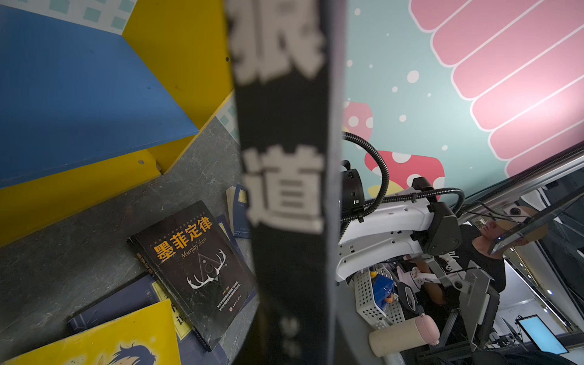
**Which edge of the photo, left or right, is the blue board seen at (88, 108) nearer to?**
left

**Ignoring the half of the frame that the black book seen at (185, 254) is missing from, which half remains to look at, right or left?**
left

